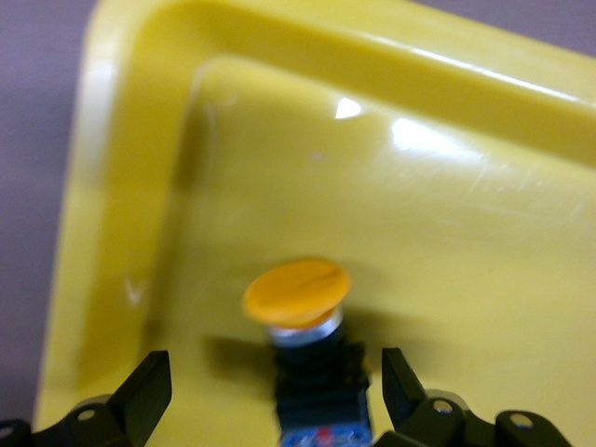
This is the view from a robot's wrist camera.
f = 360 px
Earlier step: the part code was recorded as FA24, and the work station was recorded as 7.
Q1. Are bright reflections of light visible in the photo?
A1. Yes, bright reflections of light are visible.

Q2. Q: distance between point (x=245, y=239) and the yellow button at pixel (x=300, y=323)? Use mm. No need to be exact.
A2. Close to 44mm.

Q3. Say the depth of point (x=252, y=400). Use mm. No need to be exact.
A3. It's roughly 167mm from the lens.

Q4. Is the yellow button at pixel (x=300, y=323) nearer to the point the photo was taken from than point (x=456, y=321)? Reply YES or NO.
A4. YES

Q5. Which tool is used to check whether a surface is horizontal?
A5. A spirit level

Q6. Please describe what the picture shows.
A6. The picture shows a push button with a yellow-orange cap and a dark body in a shiny yellow tray, with two black gripper fingers at the lower edge.

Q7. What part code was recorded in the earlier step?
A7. The recorded part code was FA24.

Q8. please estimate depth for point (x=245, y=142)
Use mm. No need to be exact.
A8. About 139mm.

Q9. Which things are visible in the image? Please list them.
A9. A yellow tray, a push button with a yellow-orange cap, two black gripper fingers and a greyish surface are visible.

